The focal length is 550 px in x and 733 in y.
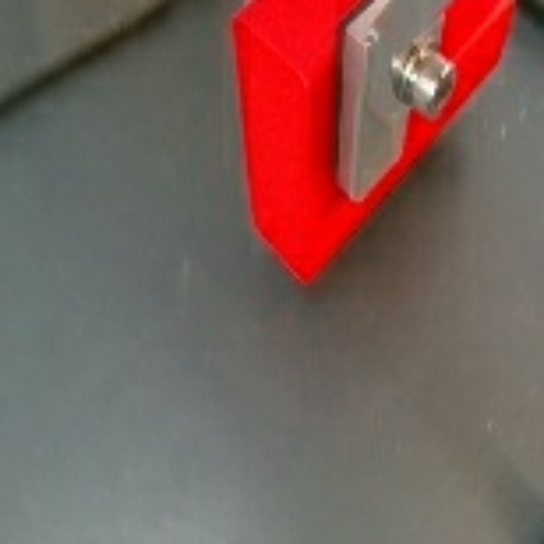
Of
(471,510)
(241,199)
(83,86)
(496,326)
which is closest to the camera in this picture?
(471,510)

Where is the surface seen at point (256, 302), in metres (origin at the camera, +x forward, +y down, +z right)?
(0.178, 0.007, -0.005)

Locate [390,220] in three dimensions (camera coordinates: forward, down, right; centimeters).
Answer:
(19.0, -1.4, 4.1)

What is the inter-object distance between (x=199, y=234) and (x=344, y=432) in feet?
0.231

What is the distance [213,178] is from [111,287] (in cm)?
4.7

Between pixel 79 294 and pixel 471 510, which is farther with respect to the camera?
pixel 79 294

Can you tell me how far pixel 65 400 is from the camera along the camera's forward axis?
6.50 inches

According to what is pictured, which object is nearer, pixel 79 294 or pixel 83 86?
pixel 79 294

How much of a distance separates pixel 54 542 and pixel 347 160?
10.5cm

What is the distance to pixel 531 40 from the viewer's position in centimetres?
23.0

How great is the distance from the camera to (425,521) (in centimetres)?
14.8

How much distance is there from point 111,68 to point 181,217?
0.069m

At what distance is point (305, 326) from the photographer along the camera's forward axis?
0.173 metres

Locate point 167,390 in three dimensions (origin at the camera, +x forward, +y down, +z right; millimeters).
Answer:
(166, 26, -30)

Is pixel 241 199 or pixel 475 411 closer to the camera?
pixel 475 411

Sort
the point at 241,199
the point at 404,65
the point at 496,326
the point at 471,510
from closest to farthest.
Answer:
the point at 404,65 → the point at 471,510 → the point at 496,326 → the point at 241,199

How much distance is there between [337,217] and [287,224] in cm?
1.5

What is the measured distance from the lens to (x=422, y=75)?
111 mm

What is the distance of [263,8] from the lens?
0.125m

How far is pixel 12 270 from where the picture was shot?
0.607ft

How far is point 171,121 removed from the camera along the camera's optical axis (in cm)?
21.3

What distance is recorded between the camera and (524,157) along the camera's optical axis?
0.661ft

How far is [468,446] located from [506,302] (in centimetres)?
4.1
